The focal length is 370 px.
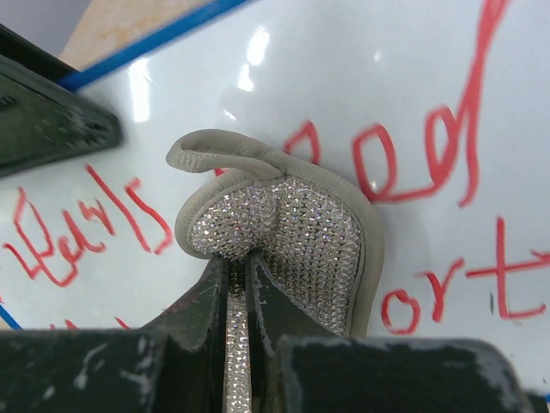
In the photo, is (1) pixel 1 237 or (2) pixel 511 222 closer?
(2) pixel 511 222

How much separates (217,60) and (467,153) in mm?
83

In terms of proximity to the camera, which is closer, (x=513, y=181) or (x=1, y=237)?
(x=513, y=181)

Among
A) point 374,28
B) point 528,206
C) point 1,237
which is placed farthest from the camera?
point 1,237

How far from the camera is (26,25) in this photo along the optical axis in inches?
17.62

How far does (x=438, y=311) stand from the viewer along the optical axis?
15.6 centimetres

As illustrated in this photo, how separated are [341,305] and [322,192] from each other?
4.7cm

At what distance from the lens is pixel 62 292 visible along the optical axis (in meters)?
0.187

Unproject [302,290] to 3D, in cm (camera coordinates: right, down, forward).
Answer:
(1.0, 3.2, 14.3)

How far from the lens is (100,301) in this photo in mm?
186

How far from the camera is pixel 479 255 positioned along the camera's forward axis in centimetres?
13.9

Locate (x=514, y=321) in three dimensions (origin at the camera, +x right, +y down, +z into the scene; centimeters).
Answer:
(9.5, 4.6, 15.3)

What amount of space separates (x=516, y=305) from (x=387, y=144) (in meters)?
0.086

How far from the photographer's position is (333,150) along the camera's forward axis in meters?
0.125

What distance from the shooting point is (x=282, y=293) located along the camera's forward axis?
0.100 metres

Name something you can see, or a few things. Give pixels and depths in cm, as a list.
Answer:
- whiteboard (402, 69): 10.9 cm

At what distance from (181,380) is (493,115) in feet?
0.376

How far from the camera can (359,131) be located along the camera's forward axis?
4.75 inches
